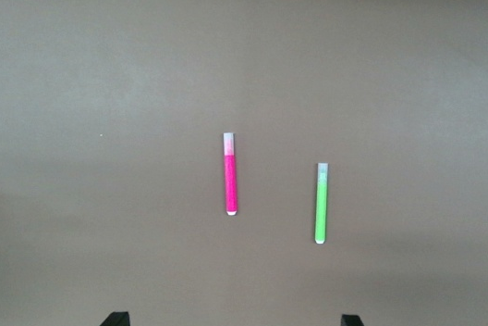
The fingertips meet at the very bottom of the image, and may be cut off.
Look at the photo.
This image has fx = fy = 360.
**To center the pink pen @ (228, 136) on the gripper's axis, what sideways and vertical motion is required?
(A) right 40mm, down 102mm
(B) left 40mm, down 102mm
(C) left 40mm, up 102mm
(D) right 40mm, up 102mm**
(C)

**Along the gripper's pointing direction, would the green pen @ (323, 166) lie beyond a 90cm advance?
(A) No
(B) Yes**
(A)

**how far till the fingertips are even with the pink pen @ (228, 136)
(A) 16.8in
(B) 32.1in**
(A)

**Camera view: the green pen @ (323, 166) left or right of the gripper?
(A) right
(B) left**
(A)

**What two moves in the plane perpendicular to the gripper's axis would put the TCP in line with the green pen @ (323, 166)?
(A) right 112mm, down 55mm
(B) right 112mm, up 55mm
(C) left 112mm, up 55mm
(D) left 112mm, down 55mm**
(B)

